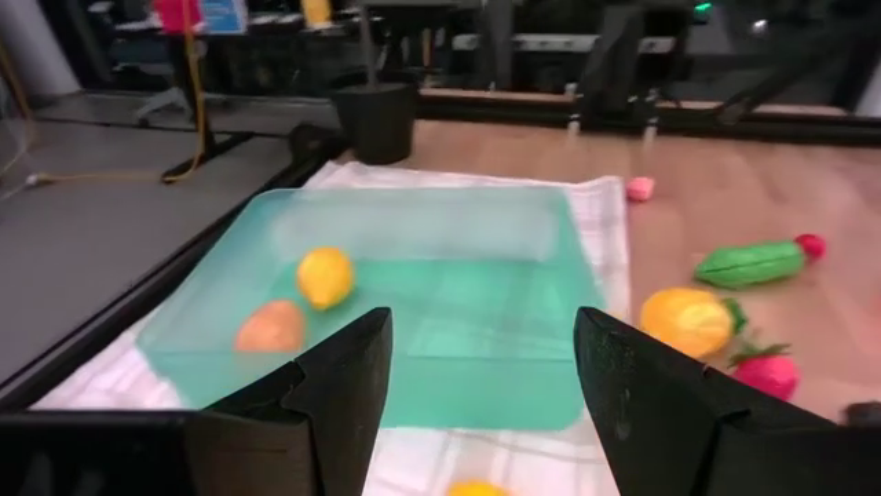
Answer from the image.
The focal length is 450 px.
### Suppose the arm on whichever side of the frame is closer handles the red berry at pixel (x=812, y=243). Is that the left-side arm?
No

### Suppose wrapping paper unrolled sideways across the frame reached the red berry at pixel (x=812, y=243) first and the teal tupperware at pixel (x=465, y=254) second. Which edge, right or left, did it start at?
Right

